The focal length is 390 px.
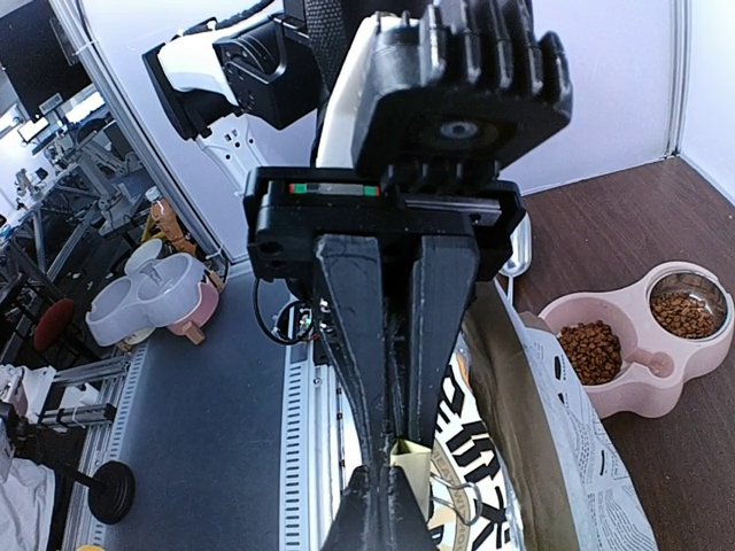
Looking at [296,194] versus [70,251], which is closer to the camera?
[296,194]

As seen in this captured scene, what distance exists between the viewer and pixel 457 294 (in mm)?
118

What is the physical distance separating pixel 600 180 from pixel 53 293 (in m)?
3.464

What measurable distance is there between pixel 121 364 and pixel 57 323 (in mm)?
1404

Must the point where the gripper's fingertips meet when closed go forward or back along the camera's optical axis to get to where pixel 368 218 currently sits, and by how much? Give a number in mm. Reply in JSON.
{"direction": "forward", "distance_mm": 29}

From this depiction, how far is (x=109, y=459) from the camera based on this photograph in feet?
1.703

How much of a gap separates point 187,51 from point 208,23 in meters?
0.113

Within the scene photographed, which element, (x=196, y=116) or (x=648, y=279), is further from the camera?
(x=648, y=279)

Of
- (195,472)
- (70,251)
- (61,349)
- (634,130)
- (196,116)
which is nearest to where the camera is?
(196,116)

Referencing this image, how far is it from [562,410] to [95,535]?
0.696 meters

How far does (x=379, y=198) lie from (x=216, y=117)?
365mm

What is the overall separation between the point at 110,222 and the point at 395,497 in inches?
54.71

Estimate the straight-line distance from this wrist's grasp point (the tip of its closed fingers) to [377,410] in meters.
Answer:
0.022

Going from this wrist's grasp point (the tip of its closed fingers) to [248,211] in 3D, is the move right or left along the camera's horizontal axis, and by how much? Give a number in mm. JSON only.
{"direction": "left", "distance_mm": 43}

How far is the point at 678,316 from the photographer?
0.378m

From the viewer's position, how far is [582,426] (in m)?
0.205

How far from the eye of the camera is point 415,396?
0.363ft

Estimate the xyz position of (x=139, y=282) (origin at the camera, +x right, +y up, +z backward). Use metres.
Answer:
(-0.457, -0.020, -0.671)

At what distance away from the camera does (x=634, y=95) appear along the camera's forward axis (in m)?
0.593

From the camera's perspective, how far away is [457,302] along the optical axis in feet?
0.387

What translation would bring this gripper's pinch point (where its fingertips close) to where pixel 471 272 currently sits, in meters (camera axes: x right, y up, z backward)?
(0.029, 0.055, -0.028)

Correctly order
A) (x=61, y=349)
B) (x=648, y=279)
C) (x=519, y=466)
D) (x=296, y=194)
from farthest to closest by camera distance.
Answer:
(x=61, y=349)
(x=648, y=279)
(x=519, y=466)
(x=296, y=194)

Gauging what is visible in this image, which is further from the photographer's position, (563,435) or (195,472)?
(195,472)

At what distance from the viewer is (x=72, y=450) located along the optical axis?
55.9 centimetres

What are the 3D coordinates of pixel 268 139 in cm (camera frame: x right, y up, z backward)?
(-17.5, 22.3, -61.1)

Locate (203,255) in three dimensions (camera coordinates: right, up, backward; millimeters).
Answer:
(-356, 36, -768)

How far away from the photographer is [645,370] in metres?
0.342
